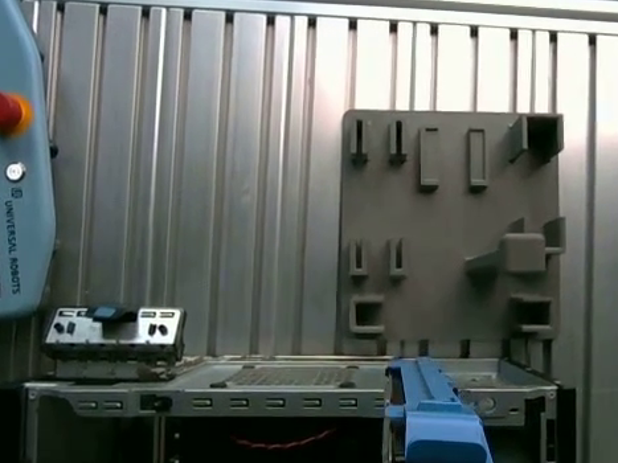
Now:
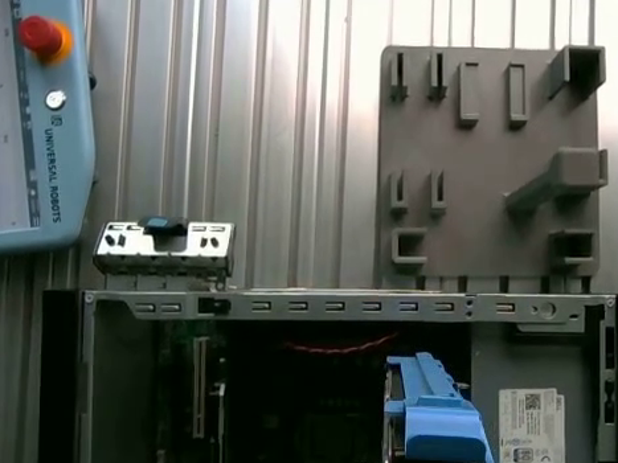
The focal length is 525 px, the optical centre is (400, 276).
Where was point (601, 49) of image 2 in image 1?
[559, 117]
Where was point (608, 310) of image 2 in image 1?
[548, 402]
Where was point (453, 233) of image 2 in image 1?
[413, 297]
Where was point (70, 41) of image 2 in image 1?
[31, 114]
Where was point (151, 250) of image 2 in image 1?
[100, 338]
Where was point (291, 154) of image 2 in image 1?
[253, 217]
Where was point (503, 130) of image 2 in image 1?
[464, 194]
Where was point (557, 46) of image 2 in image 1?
[519, 107]
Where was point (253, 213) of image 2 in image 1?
[215, 274]
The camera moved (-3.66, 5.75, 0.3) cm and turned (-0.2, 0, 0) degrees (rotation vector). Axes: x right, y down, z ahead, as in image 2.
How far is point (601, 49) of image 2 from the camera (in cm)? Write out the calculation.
Same point in image 1: (559, 117)
Lens distortion: small
Without the rotation = (559, 117) rotated by (0.2, 0, 0) degrees = (559, 115)
Parallax in y = 115 - 49 = 66 px
Pixels from centre = 115 - 276 = -161 px
Depth = (focal length * move down - pixels from centre * move ahead) / parallax = (525 * 5.75 - (-161) * 0.3) / 66 = (3018.75 - (-48.3)) / 66 = 3067.05 / 66 = 46.5 cm
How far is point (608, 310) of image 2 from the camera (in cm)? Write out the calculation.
Same point in image 1: (548, 402)
Lens distortion: small
Without the rotation = (548, 402) rotated by (0.2, 0, 0) degrees = (548, 400)
Parallax in y = 400 - 310 = 90 px
Pixels from centre = 400 - 276 = 124 px
Depth = (focal length * move down - pixels from centre * move ahead) / parallax = (525 * 5.75 - 124 * 0.3) / 90 = (3018.75 - 37.2) / 90 = 2981.55 / 90 = 33.1 cm
